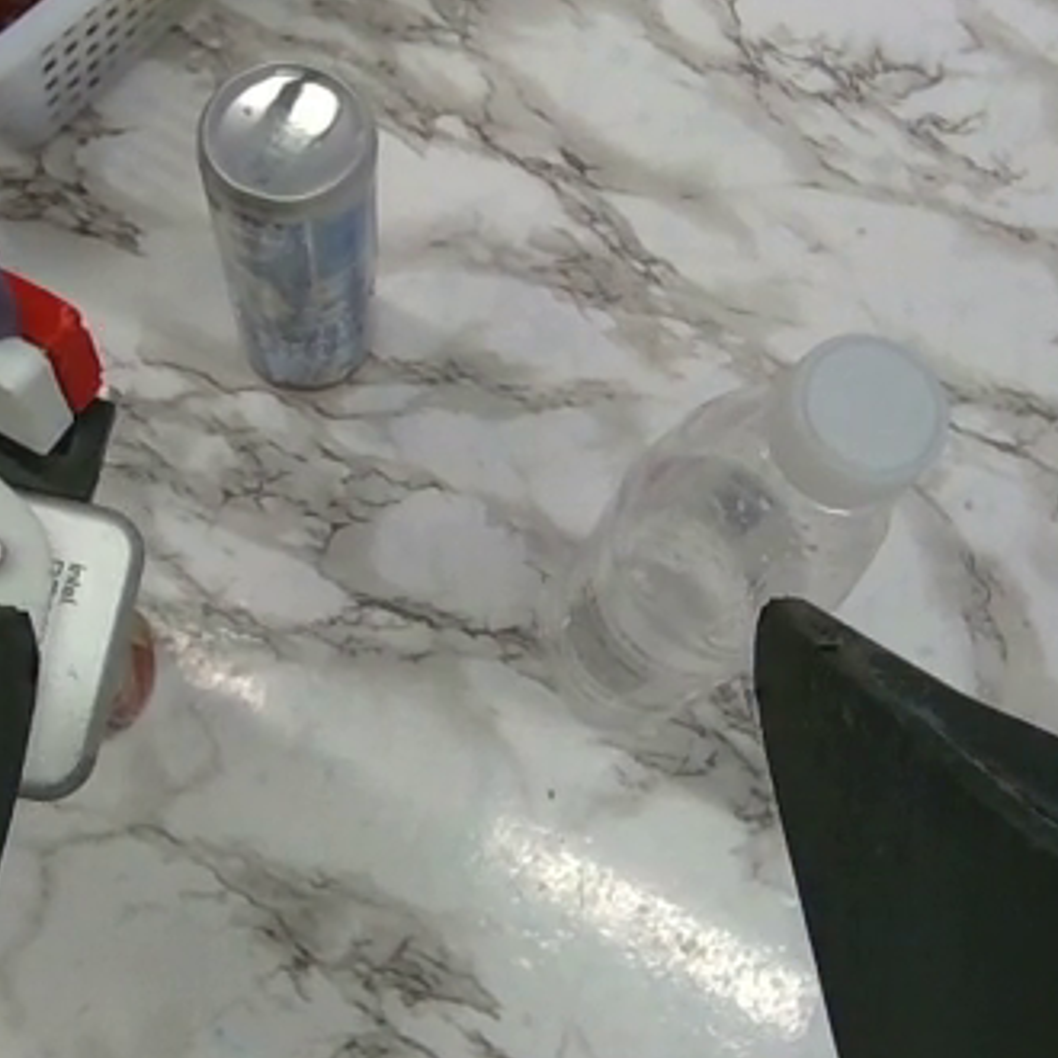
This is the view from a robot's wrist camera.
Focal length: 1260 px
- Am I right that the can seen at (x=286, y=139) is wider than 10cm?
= no
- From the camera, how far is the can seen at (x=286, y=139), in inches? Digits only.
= 13.9
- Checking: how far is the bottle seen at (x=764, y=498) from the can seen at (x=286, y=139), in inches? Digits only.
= 6.8
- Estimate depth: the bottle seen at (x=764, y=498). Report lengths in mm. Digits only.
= 264
